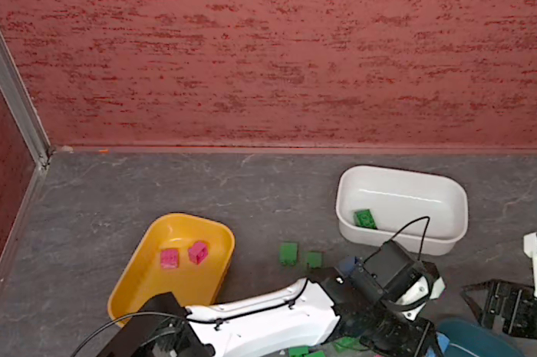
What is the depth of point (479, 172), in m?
1.224
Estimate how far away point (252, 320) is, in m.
0.552
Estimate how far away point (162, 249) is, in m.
1.054
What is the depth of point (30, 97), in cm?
117.8
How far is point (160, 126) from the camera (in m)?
1.232
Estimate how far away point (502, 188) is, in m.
1.190
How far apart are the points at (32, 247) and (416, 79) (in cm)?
83.3
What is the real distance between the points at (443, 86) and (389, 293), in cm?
60.6
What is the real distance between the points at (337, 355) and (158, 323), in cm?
49.7
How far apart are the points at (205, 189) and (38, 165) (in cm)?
41.5
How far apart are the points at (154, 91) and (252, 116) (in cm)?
21.3
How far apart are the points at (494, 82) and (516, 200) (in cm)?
25.1
